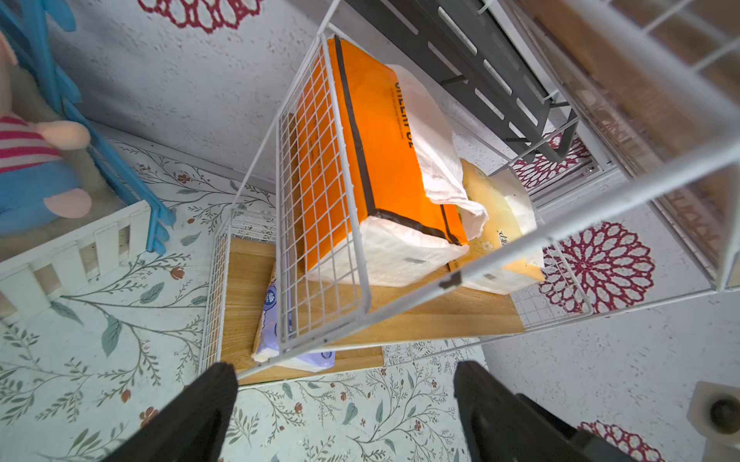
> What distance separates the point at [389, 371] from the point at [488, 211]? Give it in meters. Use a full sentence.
A string stretched from the point at [389, 371] to the point at [488, 211] would measure 0.354m.
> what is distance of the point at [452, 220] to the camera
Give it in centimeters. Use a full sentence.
Looking through the camera, the point at [452, 220] is about 16.5cm away.
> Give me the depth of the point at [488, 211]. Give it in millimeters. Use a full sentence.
In this image, the depth of the point at [488, 211] is roughly 255mm.
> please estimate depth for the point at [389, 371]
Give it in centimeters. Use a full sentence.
Along the camera's viewing axis, the point at [389, 371] is 48.0cm out.
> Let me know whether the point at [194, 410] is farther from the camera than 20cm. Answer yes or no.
no
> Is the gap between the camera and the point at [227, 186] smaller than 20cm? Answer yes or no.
no
